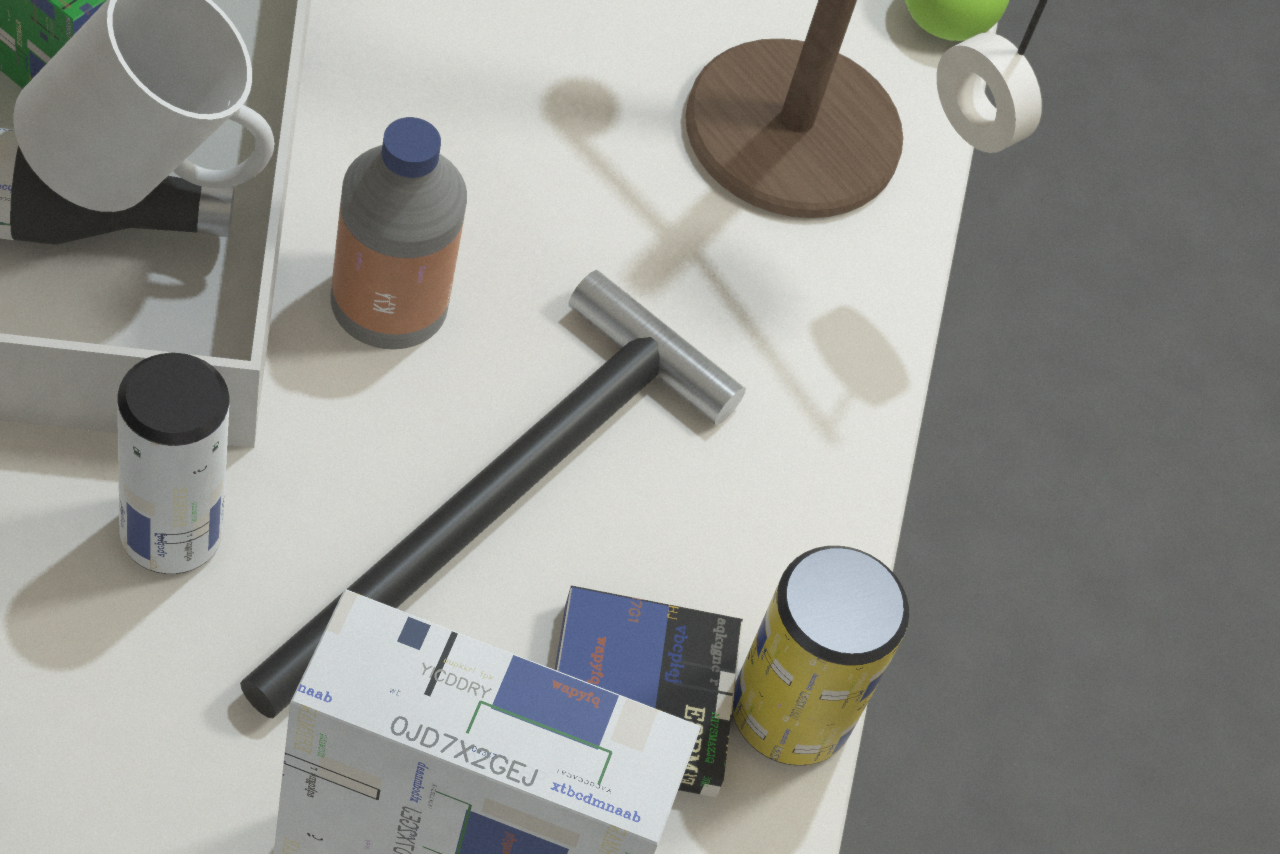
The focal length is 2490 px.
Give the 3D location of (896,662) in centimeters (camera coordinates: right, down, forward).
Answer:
(22.0, 20.2, 213.0)

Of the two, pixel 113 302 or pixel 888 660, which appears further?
pixel 113 302

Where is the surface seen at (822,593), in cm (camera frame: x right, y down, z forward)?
(8.9, 8.1, 120.7)

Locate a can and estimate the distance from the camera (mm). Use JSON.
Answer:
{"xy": [172, 461], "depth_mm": 1195}

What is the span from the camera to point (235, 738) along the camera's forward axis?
1248 millimetres

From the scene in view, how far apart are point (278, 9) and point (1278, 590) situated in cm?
115.0

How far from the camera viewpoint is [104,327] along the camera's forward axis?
1.363m

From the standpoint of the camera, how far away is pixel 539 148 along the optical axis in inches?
58.51

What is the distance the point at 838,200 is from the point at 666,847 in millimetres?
430

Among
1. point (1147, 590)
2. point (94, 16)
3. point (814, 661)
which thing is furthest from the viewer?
point (1147, 590)

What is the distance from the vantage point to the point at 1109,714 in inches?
84.15

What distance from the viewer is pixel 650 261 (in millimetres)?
1454

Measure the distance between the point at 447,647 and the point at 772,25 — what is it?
0.647 m

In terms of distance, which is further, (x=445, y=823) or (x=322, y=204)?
(x=322, y=204)

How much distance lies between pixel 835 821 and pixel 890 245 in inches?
14.98

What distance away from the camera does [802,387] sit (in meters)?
1.423

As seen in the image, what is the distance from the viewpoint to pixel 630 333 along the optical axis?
1.396m

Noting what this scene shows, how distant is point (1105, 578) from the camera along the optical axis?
221.3 cm
